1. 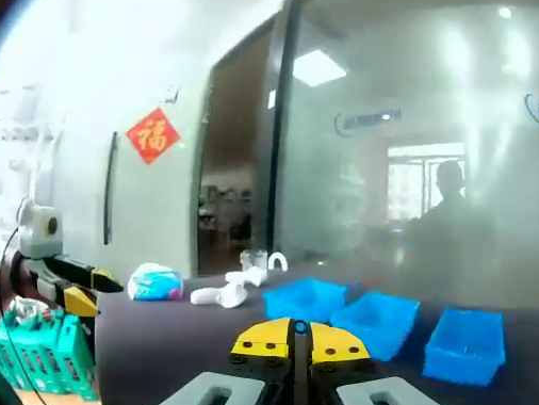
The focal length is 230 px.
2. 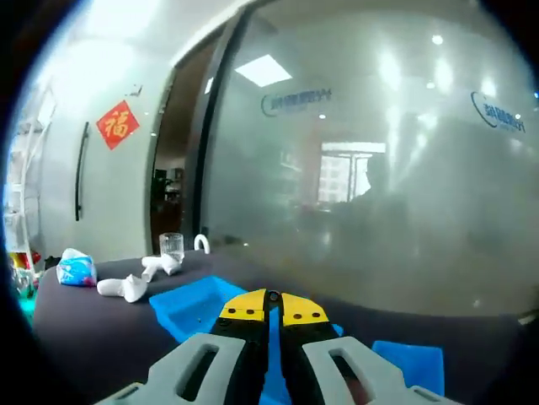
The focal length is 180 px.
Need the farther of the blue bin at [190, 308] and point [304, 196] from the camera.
Point [304, 196]
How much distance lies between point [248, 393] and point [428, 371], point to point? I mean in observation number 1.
31.1 centimetres
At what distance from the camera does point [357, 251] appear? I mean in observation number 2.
38.2 centimetres
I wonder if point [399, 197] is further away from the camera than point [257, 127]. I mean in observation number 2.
No
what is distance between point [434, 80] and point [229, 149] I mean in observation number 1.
126.7 centimetres
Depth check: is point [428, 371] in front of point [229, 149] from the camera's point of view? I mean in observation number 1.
Yes
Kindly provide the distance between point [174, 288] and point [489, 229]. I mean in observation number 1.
78.7 centimetres
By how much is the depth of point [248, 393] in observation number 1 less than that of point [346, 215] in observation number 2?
35.0 centimetres
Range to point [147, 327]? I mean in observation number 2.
19.7 centimetres
